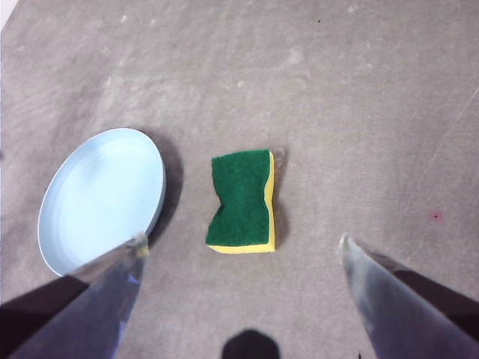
Which direction, right or left, would you tug the plate at (103,197) to get it nearer the middle of the image? Right
Suppose someone pokes the plate at (103,197) so it slides right in the picture; does it go away from the centre or toward the centre of the frame? Toward the centre
